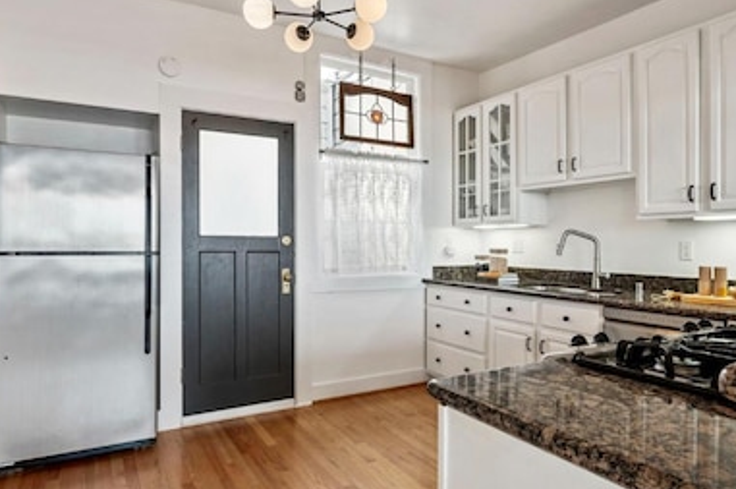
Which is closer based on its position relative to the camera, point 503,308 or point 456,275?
point 503,308

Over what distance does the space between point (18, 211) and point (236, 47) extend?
172 centimetres

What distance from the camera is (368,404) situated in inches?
150

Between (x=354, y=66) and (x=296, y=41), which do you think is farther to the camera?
(x=354, y=66)

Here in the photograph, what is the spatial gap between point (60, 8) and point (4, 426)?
2341 millimetres

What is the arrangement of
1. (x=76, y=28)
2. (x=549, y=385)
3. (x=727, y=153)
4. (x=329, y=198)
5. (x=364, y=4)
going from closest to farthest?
(x=549, y=385) → (x=364, y=4) → (x=727, y=153) → (x=76, y=28) → (x=329, y=198)

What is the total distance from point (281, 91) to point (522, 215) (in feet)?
6.61

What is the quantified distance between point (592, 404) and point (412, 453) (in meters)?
2.20

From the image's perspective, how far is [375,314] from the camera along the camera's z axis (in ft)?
13.6

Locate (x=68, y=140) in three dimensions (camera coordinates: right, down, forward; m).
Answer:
(-1.93, -0.68, 3.42)

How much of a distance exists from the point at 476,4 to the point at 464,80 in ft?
4.26

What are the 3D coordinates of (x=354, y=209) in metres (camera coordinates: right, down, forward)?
(-0.10, -0.27, 4.03)

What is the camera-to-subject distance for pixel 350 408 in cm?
373

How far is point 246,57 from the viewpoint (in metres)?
3.62

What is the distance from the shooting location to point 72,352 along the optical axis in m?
2.88

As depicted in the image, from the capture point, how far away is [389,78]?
4.30 m

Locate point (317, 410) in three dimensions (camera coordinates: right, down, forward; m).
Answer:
(-0.34, 1.17, 3.70)

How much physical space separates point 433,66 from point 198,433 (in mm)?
3380

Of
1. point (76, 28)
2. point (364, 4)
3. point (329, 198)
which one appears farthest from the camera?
point (329, 198)

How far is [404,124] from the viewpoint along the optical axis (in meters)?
4.24

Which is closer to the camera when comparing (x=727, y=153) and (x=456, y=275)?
(x=727, y=153)

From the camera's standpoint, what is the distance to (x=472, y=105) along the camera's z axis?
14.4 ft

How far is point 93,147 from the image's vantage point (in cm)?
348
